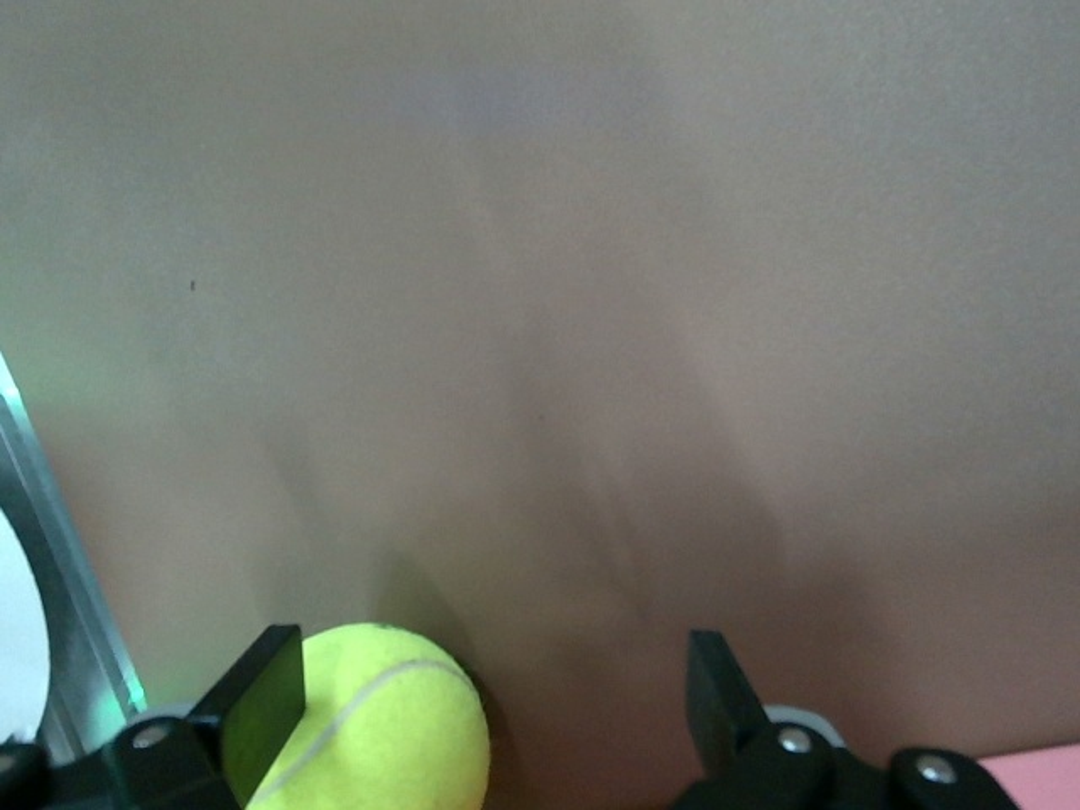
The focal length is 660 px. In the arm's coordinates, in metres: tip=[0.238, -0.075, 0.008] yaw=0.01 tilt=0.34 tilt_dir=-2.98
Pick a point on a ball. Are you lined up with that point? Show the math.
Ball: at (392, 729)
Where the gripper would land: (524, 614)
Gap right in the image ≈ -0.016 m
Gap up in the image ≈ -0.009 m
Image right, in the arm's axes = (cos(yaw), sin(yaw)) = (cos(0.01), sin(0.01)) = (1.000, 0.010)
Image up, in the arm's axes = (-sin(yaw), cos(yaw)) = (-0.010, 1.000)
Move = gap right * image right + gap up * image up = -0.016 * (1.000, 0.010) + (-0.009) * (-0.010, 1.000) = (-0.016, -0.009) m
Goal = tip + move = (0.238, -0.075) + (-0.016, -0.009) = (0.222, -0.084) m
Length of the move = sqrt((-0.016)^2 + (-0.009)^2) = 0.018 m
Lined up (within 0.02 m)? 0.018 < 0.02, so yes
